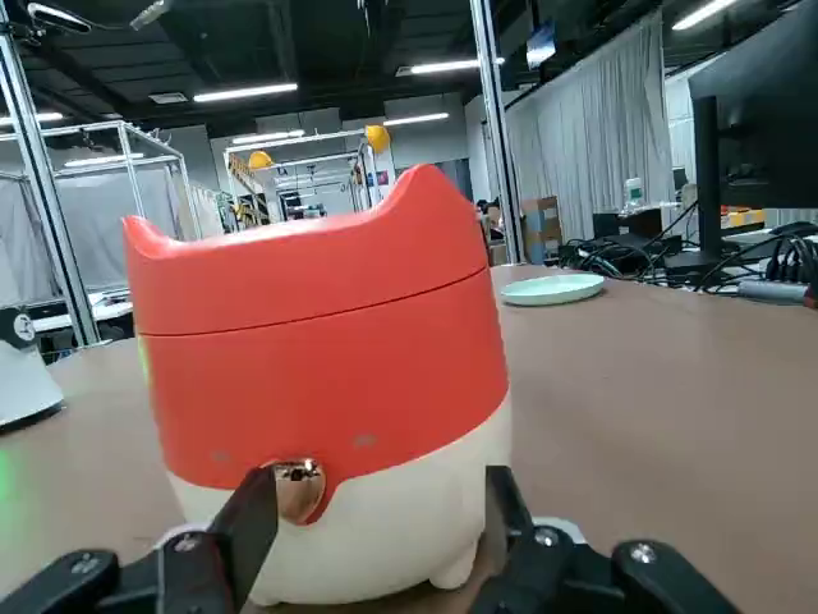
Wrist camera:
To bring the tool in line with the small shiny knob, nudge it left.
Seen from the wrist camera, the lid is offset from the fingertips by 2.9 cm left.
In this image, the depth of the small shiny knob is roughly 17.8 cm.
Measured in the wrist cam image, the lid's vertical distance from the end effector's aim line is 6.6 cm up.
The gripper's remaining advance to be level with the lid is 2.3 cm.
